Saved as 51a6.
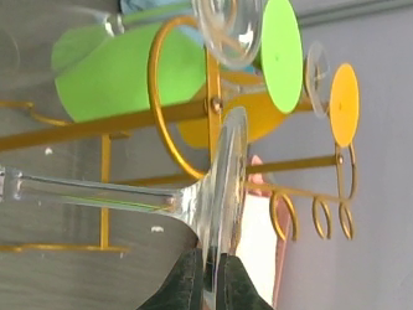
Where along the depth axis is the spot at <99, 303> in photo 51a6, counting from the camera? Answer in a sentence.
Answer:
The camera is separated from the spot at <99, 303> in photo 51a6 by 0.632 m.
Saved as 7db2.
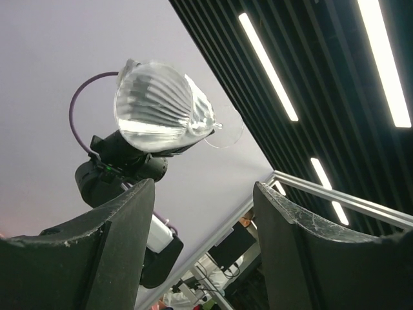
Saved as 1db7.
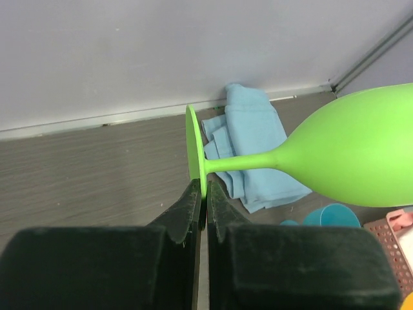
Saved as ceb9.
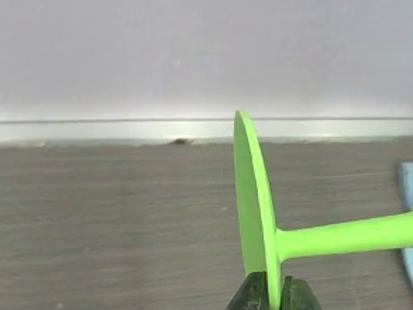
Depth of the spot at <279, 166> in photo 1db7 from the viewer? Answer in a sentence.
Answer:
From the lens, the spot at <279, 166> in photo 1db7 is about 0.154 m away.
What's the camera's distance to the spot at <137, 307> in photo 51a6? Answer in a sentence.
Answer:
The distance between the camera and the spot at <137, 307> in photo 51a6 comes out to 0.697 m.
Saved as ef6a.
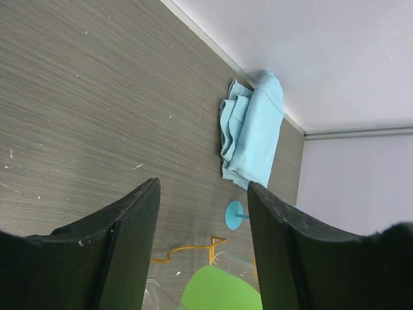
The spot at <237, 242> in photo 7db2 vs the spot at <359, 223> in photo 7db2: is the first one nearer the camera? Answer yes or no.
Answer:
yes
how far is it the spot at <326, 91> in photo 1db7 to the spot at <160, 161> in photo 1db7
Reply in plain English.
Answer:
Straight-line distance, the spot at <326, 91> in photo 1db7 to the spot at <160, 161> in photo 1db7: 0.611 m.
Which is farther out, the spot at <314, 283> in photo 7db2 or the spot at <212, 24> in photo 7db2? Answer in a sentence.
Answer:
Ranking the spot at <314, 283> in photo 7db2 and the spot at <212, 24> in photo 7db2 by depth, the farther comes out as the spot at <212, 24> in photo 7db2.
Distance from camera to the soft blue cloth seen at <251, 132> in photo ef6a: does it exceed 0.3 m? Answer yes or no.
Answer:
yes
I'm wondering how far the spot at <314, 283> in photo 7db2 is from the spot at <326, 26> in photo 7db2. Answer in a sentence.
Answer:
Between the spot at <326, 26> in photo 7db2 and the spot at <314, 283> in photo 7db2, the distance is 2.233 m.
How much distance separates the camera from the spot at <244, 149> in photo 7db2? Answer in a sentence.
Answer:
The z-distance from the camera to the spot at <244, 149> in photo 7db2 is 1.033 m.
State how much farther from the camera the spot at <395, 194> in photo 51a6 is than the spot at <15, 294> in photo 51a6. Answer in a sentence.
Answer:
Depth-wise, the spot at <395, 194> in photo 51a6 exceeds the spot at <15, 294> in photo 51a6 by 0.413 m.
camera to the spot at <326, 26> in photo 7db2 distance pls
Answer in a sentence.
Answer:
The spot at <326, 26> in photo 7db2 sits 1.864 m from the camera.
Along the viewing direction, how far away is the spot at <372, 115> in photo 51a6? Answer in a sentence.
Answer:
Looking through the camera, the spot at <372, 115> in photo 51a6 is about 1.014 m away.
